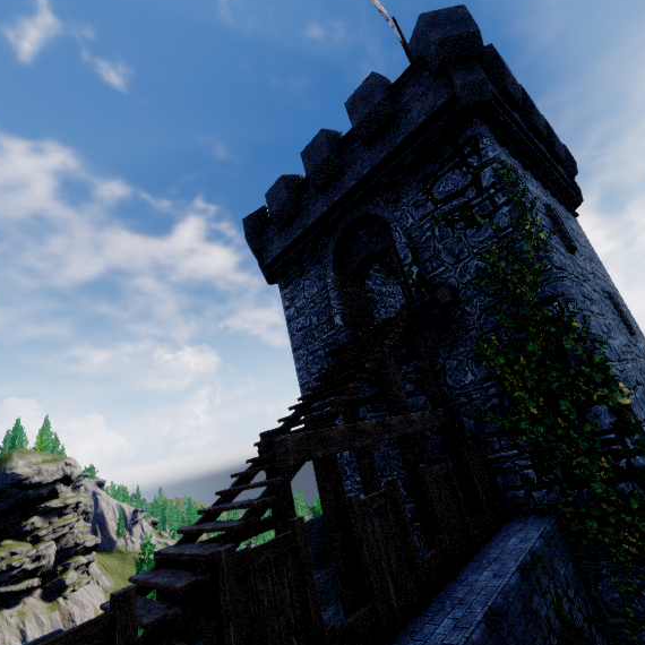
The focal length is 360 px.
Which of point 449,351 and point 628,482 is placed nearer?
point 628,482

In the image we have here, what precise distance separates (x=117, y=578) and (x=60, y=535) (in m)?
21.8

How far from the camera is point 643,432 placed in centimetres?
705

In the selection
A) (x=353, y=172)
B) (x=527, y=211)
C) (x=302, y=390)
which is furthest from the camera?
(x=302, y=390)

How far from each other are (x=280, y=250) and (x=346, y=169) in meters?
4.45

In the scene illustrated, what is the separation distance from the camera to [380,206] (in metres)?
11.8

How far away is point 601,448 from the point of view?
24.0 feet

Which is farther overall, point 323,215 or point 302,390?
point 302,390

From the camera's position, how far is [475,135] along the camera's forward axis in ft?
31.6

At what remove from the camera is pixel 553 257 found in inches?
330

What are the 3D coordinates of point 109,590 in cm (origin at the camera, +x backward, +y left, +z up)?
(-7891, 4446, -5564)

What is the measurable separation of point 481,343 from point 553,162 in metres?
10.5

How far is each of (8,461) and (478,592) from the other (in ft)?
287

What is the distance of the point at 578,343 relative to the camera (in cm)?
767

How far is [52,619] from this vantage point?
63006 mm

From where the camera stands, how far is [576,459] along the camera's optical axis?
756 centimetres

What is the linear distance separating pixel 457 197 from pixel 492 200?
3.36 ft

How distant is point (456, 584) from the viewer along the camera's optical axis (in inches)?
227

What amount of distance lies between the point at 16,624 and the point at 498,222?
86459 mm

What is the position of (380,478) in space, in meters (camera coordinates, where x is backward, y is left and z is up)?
(-11.35, -1.81, -4.77)

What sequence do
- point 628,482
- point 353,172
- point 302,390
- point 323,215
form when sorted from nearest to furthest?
point 628,482 → point 353,172 → point 323,215 → point 302,390

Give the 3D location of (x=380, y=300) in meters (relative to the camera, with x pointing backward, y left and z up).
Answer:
(-17.63, -2.87, 1.13)

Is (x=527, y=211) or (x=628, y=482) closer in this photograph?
(x=628, y=482)
